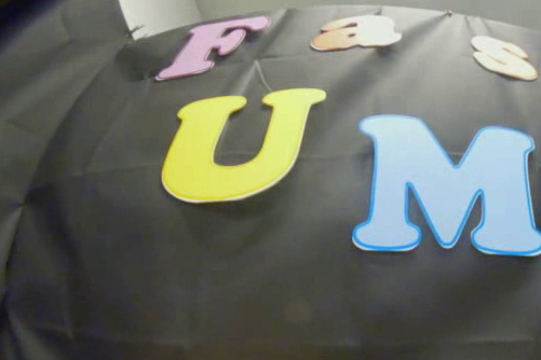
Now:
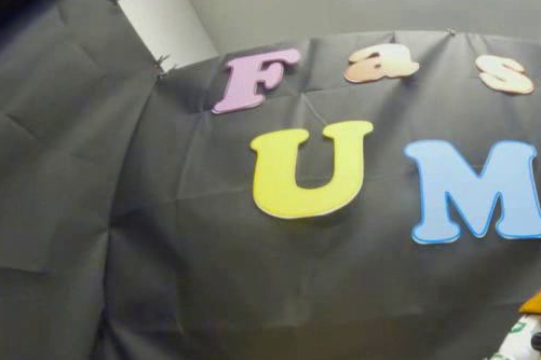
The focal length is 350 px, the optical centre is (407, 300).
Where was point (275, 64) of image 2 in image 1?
[238, 30]
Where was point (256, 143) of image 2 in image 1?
[185, 111]
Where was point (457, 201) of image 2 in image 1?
[421, 195]
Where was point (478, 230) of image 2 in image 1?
[446, 237]
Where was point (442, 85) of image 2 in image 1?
[425, 60]
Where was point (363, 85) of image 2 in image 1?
[328, 53]
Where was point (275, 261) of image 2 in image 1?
[172, 258]
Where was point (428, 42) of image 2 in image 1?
[419, 18]
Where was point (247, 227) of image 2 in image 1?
[150, 212]
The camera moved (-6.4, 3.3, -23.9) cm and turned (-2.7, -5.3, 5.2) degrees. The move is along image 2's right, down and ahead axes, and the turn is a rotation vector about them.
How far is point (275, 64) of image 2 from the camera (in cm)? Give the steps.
In image 1: (238, 30)
Lens distortion: too large to triangulate
Estimated depth ≈ 83.9 cm
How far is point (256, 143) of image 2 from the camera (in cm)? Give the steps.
In image 1: (185, 111)
Lens distortion: too large to triangulate
Estimated depth ≈ 79.7 cm
